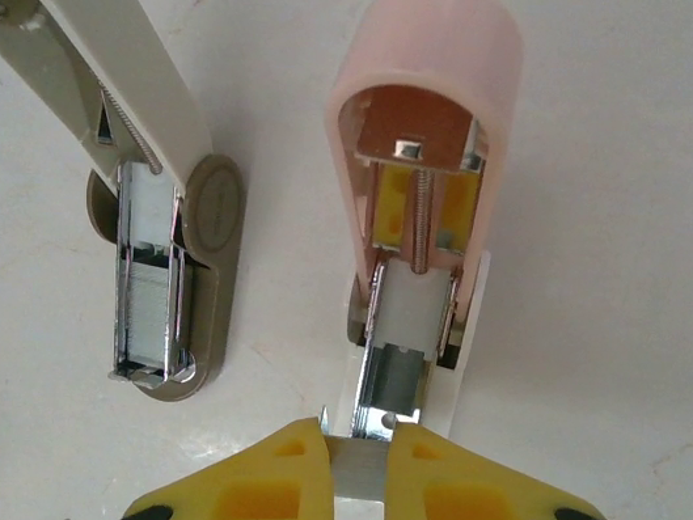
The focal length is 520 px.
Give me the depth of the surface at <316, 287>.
Approx. 0.132m
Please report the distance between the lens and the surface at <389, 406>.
Approx. 0.098m
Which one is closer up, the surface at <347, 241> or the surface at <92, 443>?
The surface at <347, 241>
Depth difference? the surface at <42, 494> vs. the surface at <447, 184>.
Approx. 0.080m
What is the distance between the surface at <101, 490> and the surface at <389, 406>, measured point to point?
Approx. 0.107m
